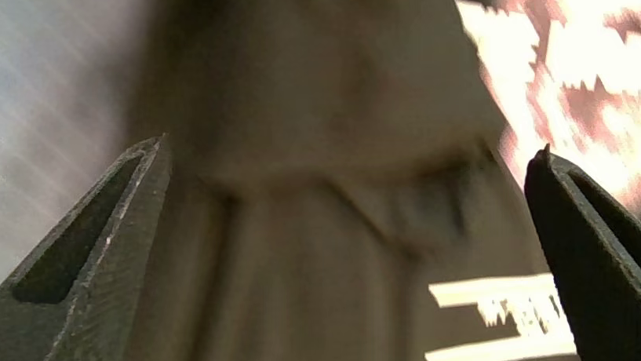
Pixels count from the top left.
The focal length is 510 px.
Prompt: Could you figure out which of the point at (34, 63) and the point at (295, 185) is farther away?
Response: point at (295, 185)

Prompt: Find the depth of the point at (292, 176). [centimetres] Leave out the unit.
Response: 15.9

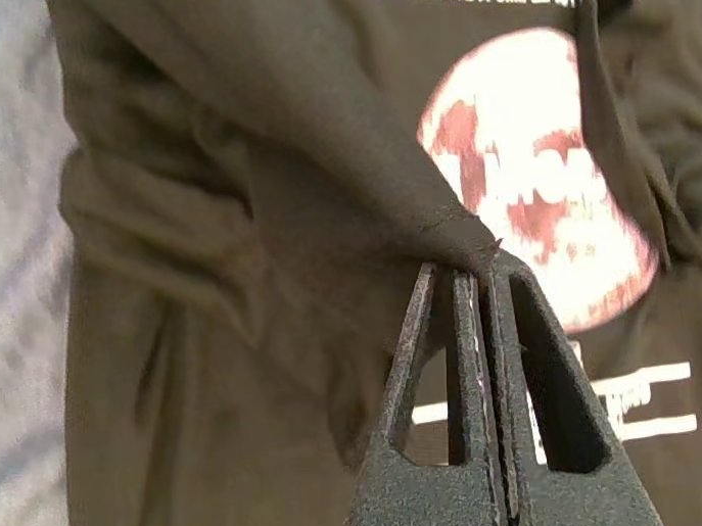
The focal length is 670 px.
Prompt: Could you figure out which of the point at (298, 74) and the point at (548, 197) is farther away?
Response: point at (548, 197)

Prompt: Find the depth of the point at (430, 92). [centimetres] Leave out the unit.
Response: 29.0

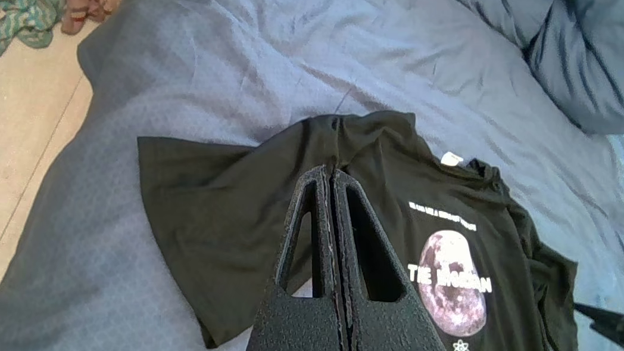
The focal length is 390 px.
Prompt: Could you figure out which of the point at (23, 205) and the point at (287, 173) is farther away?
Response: point at (23, 205)

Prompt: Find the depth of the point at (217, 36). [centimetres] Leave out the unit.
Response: 40.9

